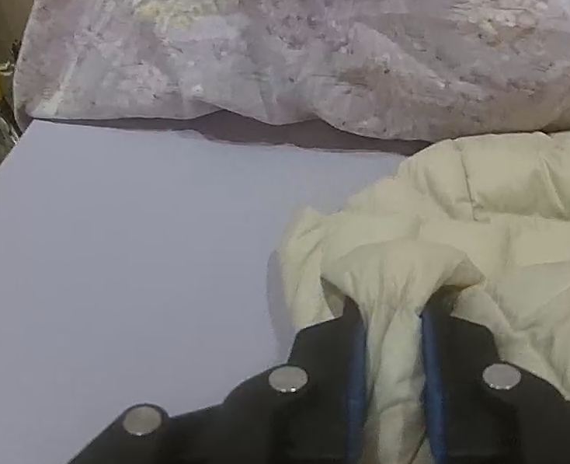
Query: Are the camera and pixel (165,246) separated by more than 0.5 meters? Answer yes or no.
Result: no
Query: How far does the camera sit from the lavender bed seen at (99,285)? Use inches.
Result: 11.3 inches
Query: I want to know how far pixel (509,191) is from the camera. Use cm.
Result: 22.7 centimeters
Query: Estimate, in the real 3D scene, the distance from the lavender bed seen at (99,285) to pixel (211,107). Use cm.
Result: 14.2 centimeters
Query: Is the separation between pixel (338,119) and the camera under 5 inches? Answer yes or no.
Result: no
